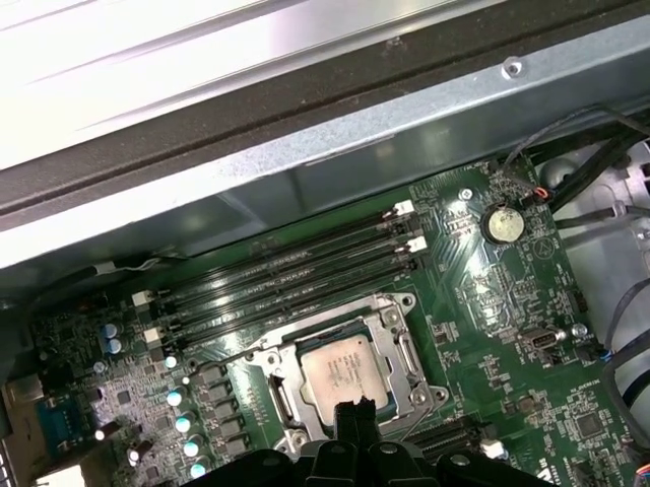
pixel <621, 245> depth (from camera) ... 10 in
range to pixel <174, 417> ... 9 in
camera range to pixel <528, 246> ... 9 in
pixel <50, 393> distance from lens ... 9 in
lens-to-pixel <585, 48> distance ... 3 in
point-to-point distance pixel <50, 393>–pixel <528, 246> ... 11 in
